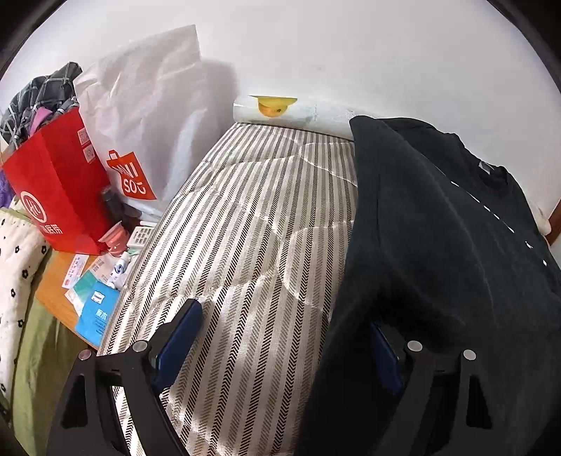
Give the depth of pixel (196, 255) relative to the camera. 13.9 cm
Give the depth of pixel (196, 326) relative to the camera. 10.2 cm
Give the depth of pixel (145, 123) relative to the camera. 21.5 cm
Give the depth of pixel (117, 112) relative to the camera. 18.3 cm
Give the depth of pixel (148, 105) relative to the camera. 20.2 cm
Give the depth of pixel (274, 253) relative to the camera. 14.5 cm
